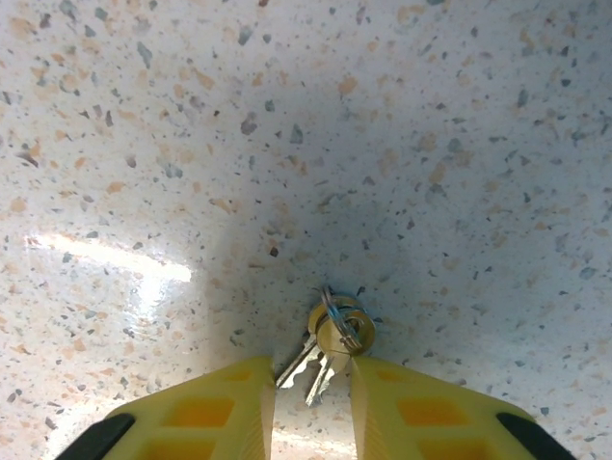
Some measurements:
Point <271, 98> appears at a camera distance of 7.5 cm.
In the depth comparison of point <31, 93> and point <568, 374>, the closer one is point <31, 93>.
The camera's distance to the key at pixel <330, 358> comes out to 9.1 cm.
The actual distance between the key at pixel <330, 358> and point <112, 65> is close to 7.8 cm.
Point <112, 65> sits 7.3 cm from the camera.
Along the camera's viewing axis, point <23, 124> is 7.6 cm out.
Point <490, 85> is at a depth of 7.5 cm.
